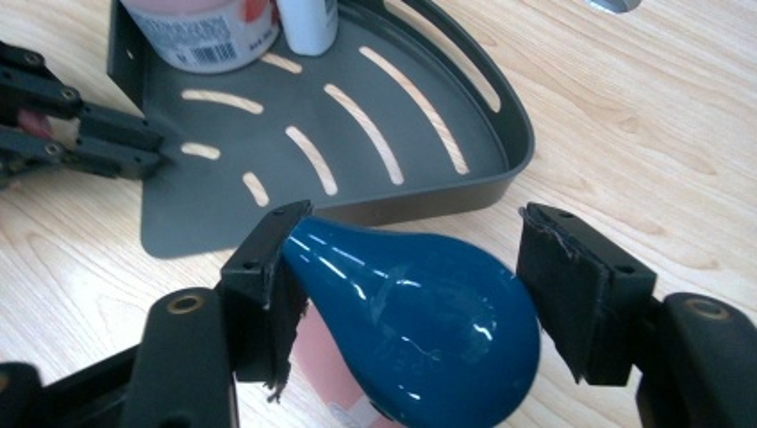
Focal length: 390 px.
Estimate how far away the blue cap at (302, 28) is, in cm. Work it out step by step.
Physical size ≈ 3.4 cm
Endpoints: (284, 28), (336, 28)
Apparent size = 336 − 284 = 52 px
Depth = focal length × physical size ÷ apparent size = 390 × 3.4 ÷ 52 = 25.5 cm
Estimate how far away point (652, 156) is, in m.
0.25
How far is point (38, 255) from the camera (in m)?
0.22
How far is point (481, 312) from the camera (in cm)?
7.5
